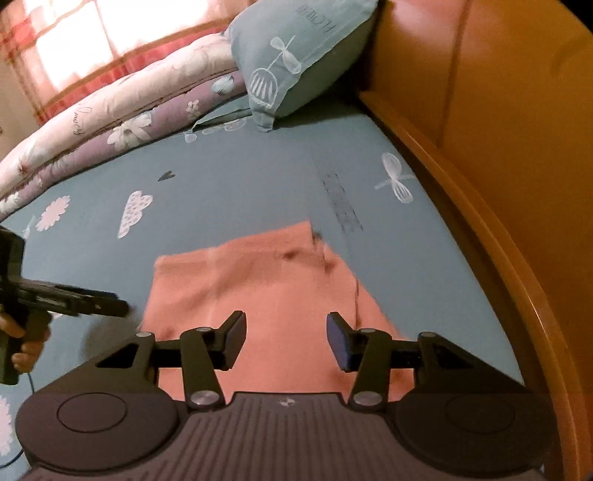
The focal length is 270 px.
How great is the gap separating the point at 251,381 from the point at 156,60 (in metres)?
2.248

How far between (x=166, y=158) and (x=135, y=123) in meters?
0.215

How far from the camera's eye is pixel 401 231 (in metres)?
0.349

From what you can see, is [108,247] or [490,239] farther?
[108,247]

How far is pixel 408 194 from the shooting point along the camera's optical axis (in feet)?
1.272

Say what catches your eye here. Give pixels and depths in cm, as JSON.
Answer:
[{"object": "blue sheet", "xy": [241, 185], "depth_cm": 46.4}, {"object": "blue pillow", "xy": [297, 56], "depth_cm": 45.0}, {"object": "rolled floral quilt", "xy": [111, 122], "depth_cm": 63.6}]

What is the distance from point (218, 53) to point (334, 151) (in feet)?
1.502

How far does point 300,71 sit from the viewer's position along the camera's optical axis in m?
0.465

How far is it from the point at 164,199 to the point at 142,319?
250 millimetres

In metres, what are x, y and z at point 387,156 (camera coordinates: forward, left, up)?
(0.451, -0.177, 0.174)

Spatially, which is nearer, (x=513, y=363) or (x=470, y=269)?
(x=513, y=363)

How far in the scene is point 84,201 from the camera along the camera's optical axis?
1.872ft

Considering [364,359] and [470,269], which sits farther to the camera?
[470,269]

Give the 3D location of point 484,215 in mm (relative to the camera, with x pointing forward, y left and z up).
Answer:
(254, -223, 45)

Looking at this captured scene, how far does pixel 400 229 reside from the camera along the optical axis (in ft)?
1.152

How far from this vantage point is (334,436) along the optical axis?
0.045 metres

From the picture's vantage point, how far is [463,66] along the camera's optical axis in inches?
8.52

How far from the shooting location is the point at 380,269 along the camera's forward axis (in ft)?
1.052
